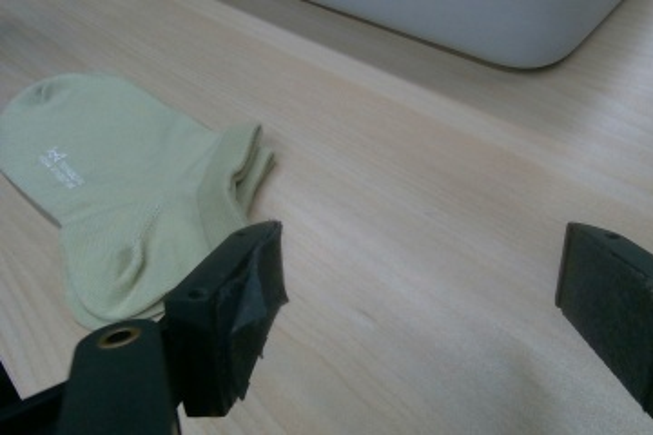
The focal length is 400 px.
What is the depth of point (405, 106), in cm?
20.2
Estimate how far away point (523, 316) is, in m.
0.134
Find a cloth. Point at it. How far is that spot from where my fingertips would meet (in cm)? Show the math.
Where the fingertips would meet: at (415, 240), depth: about 11.2 cm
Cloth: at (146, 180), depth: about 19.5 cm
Forward = object depth - fingertip depth = 19.5 - 11.2 = 8.3 cm
Right of the fingertips: about -12.7 cm
Down from the fingertips: about -2.5 cm
Total distance = sqrt(forward^2 + right^2 + down^2) = sqrt(8.3^2 + (-12.7)^2 + (-2.5)^2) = 15.4 cm
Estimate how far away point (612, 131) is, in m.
0.176
